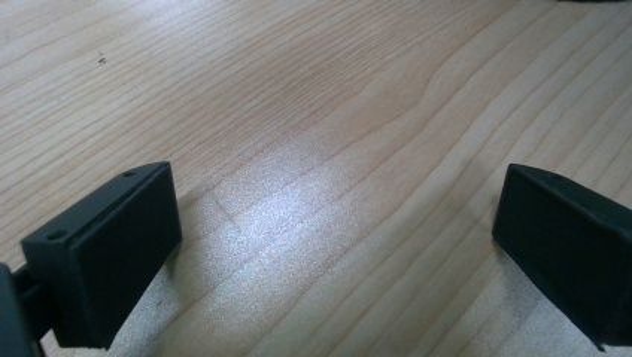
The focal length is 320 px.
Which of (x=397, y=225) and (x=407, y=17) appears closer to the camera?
(x=397, y=225)

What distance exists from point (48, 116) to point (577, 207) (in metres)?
0.152

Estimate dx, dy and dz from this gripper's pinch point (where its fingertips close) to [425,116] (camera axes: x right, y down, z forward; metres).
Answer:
(0.034, -0.017, 0.005)

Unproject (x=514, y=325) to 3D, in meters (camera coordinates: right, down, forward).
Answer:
(0.055, 0.041, 0.089)

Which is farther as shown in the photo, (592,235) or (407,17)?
(407,17)

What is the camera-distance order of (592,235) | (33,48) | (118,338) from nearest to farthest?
(592,235)
(118,338)
(33,48)

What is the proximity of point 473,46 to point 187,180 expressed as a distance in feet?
0.383

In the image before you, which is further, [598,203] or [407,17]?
[407,17]

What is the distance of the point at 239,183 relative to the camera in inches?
4.01

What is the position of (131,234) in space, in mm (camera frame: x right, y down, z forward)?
(-38, 11, 66)

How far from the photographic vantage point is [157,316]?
87 mm

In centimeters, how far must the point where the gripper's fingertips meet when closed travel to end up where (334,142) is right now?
0.8

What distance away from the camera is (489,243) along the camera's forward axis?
0.318 feet

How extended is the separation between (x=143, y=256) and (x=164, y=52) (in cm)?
8.4

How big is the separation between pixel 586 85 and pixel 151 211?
0.497 ft

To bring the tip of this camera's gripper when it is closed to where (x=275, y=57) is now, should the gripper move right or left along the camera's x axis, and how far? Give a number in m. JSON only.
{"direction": "left", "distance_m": 0.020}

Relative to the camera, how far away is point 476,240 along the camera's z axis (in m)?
0.097

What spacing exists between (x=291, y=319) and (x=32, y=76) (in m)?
0.124

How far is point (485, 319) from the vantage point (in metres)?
0.089

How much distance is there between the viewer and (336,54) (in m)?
0.122

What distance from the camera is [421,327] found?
0.088m

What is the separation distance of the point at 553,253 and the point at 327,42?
3.92 inches

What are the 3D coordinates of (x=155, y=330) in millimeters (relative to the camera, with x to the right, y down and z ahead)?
(-43, 41, 86)

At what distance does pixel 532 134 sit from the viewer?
0.111 metres

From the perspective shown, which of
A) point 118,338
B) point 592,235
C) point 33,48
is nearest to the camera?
point 592,235

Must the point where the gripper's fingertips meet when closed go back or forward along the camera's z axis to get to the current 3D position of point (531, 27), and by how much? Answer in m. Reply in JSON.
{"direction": "forward", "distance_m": 0.022}

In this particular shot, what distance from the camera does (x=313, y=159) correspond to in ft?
0.346
